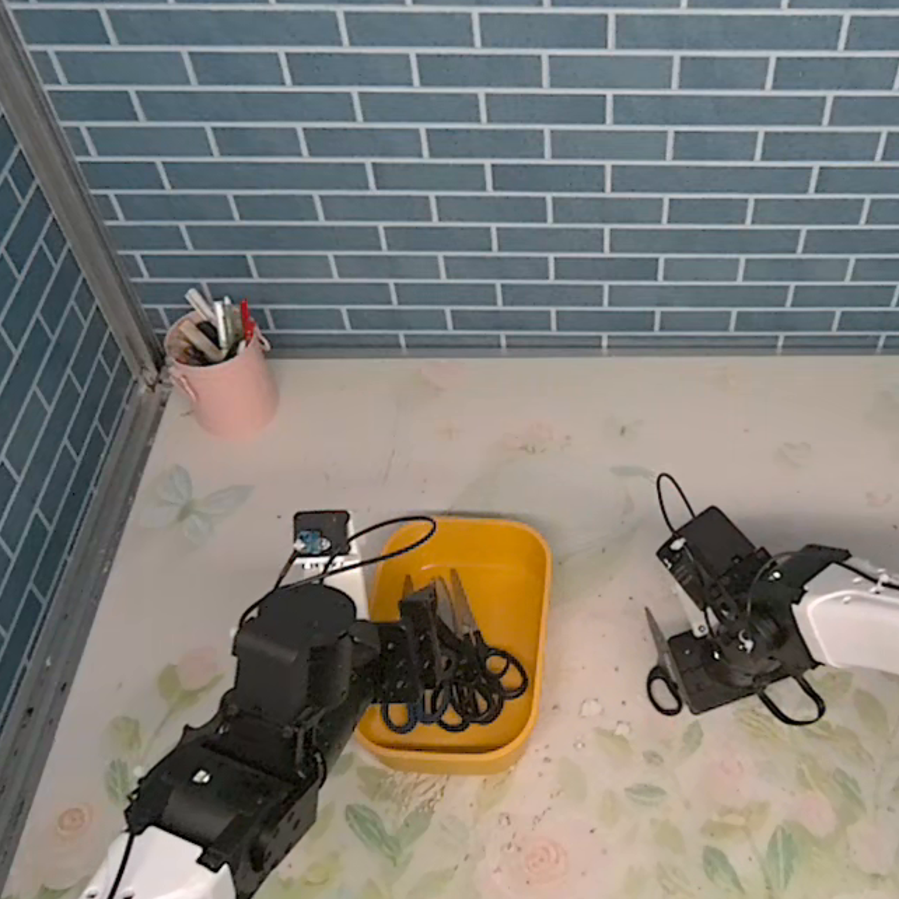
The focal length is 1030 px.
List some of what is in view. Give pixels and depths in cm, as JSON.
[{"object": "pink metal pen holder", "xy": [241, 396], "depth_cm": 110.2}]
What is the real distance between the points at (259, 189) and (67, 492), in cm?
38.4
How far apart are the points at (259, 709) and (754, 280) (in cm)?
78.1
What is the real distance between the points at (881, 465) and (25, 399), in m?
0.889
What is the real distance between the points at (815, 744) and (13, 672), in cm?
77.3
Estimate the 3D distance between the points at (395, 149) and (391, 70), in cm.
8.8
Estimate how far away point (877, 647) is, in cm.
63.6
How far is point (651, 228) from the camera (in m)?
1.127
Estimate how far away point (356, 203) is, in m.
1.102
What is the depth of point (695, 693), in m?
0.859
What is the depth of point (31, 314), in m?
1.037
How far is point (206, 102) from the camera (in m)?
1.014
